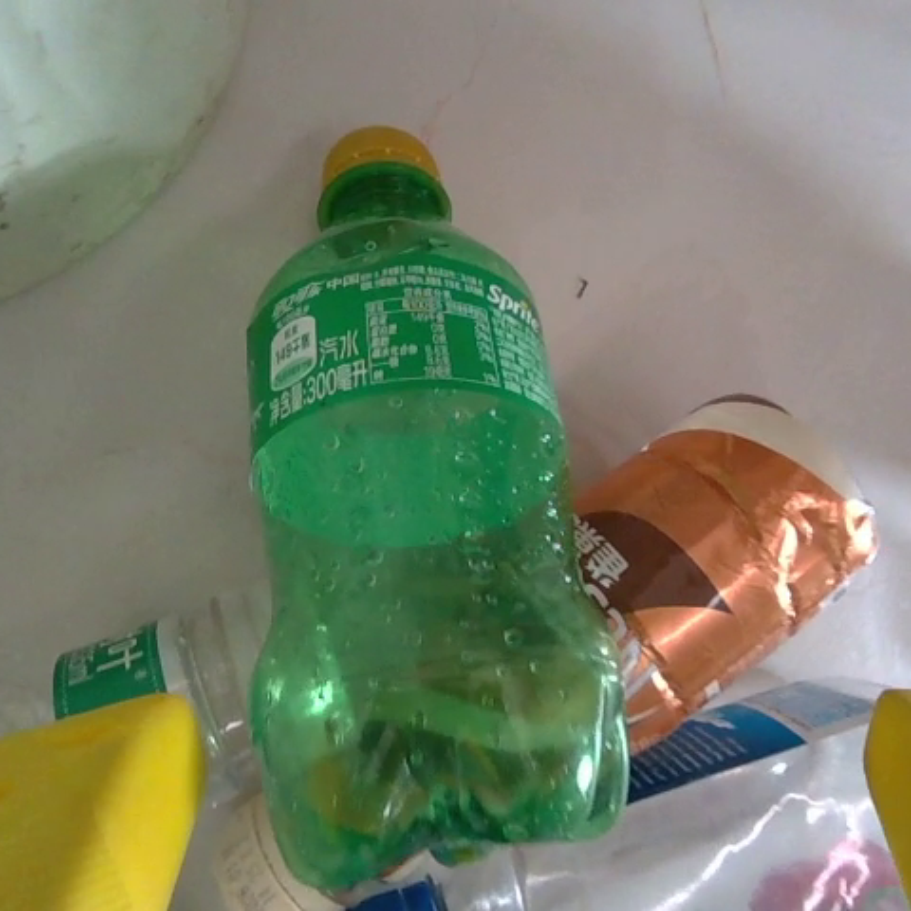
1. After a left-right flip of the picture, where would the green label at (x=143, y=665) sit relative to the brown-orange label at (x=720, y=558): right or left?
right
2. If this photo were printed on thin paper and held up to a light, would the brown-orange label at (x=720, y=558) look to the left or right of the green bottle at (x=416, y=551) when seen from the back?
left
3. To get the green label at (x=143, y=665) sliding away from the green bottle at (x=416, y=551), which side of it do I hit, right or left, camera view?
right
